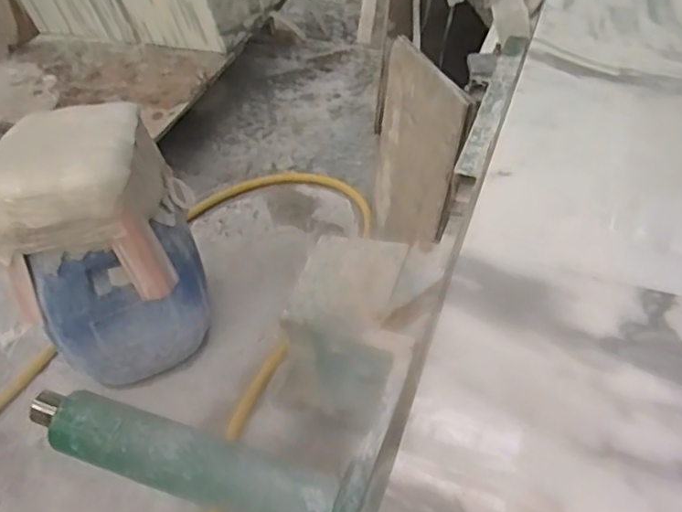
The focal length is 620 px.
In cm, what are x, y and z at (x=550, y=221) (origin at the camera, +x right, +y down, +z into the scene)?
(29.3, -4.8, 88.3)

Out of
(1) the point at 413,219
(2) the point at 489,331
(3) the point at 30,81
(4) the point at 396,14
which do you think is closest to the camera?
(2) the point at 489,331

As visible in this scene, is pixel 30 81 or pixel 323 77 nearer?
pixel 30 81

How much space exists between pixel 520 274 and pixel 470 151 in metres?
0.274

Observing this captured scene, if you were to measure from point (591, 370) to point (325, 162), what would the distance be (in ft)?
5.295

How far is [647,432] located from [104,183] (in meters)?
0.980

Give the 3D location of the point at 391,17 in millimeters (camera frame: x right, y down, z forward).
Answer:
(148, -701, 1858)

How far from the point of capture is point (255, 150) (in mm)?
2250

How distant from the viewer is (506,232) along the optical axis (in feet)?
2.865

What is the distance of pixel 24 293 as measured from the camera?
4.422 ft

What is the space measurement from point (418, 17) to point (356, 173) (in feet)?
1.959

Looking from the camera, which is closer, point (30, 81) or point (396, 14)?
point (396, 14)

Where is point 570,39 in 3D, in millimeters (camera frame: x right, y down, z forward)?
(429, -404, 1192)

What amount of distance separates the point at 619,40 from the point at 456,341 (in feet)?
2.577

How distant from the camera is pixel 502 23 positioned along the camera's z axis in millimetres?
1361

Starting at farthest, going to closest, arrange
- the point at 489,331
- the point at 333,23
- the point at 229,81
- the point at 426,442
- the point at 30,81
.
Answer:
1. the point at 333,23
2. the point at 229,81
3. the point at 30,81
4. the point at 489,331
5. the point at 426,442

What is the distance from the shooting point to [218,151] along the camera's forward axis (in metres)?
2.260

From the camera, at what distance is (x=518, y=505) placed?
598mm

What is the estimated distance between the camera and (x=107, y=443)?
79.2 centimetres

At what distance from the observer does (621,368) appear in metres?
0.686

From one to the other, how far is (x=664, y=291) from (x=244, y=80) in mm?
2018

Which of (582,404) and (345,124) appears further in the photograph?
(345,124)

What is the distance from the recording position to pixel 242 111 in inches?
94.47
